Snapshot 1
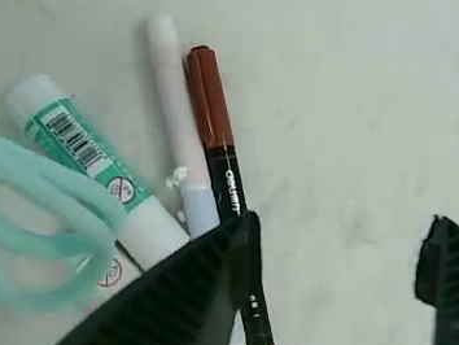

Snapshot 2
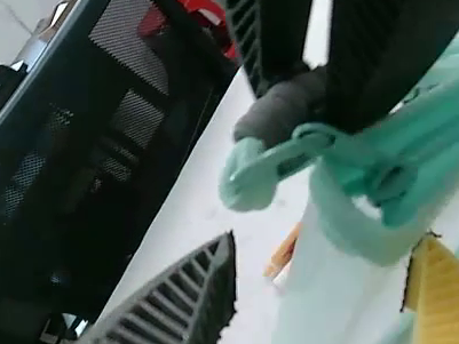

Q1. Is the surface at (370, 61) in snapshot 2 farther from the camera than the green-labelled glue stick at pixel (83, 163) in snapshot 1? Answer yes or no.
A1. no

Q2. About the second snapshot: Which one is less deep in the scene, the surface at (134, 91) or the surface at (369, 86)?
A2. the surface at (369, 86)

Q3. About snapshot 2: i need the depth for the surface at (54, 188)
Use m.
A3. 0.619 meters

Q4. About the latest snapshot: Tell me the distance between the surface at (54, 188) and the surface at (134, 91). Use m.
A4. 0.157 meters

